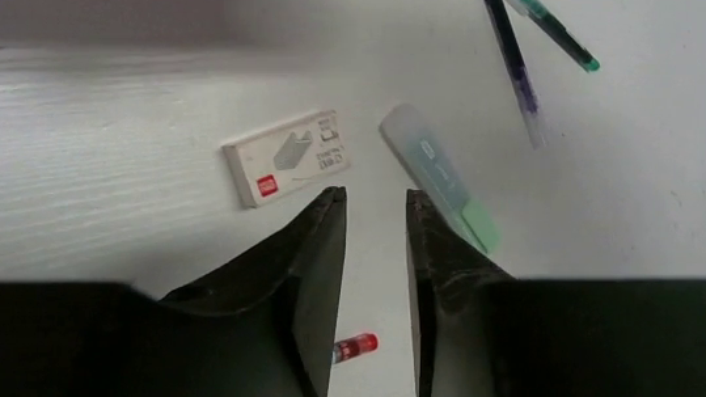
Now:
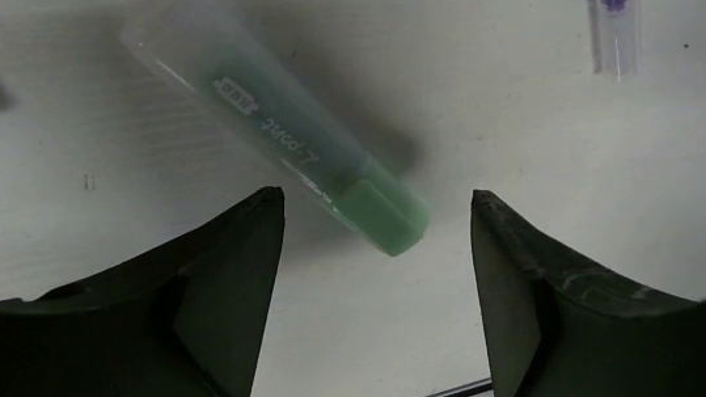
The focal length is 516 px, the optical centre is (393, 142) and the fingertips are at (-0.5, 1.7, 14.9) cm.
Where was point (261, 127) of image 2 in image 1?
[435, 166]
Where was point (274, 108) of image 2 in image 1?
[441, 158]
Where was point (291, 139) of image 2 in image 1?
[446, 174]
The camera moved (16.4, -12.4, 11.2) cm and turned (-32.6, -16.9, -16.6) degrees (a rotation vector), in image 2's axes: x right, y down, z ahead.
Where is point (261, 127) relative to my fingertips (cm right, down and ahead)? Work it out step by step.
Match in image 1: (435, 166)
Lens distortion: small
Without the rotation = (435, 166) rotated by (32.6, 16.9, 16.6) degrees = (657, -122)
Shift in x = 657 - 261 = 396 px
Pixels from centre = 657 - 393 = 264 px
Depth = (focal length · move right - pixels from centre · move ahead) / shift = (516 · 16.4 - 264 · 11.2) / 396 = (8462.4 - 2956.8) / 396 = 5505.6 / 396 = 13.9 cm
Right of the camera = (x - centre x) · depth / focal length = (261 - 393) · 13.9 / 516 = -3.6 cm
Down from the camera = (y - centre y) · depth / focal length = (127 - 142) · 13.9 / 516 = -0.4 cm
Offset = (right, down, depth) - fingertips = (-3.6, -0.4, 13.9) - (-0.5, 1.7, 14.9) = (-3.1, -2.1, -1.0) cm
Between the fingers? no
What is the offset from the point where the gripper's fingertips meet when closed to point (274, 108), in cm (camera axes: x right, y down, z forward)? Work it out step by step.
Match in image 1: (441, 158)
Lens distortion: small
Without the rotation = (441, 158) rotated by (32.6, 16.9, 16.6) degrees = (669, -131)
Shift in x = 669 - 274 = 395 px
Pixels from centre = 669 - 393 = 276 px
Depth = (focal length · move right - pixels from centre · move ahead) / shift = (516 · 16.4 - 276 · 11.2) / 395 = (8462.4 - 3091.2) / 395 = 5371.2 / 395 = 13.6 cm
Right of the camera = (x - centre x) · depth / focal length = (274 - 393) · 13.6 / 516 = -3.1 cm
Down from the camera = (y - centre y) · depth / focal length = (108 - 142) · 13.6 / 516 = -0.9 cm
Offset = (right, down, depth) - fingertips = (-3.1, -0.9, 13.6) - (-0.5, 1.7, 14.9) = (-2.6, -2.6, -1.3) cm
Between the fingers? no
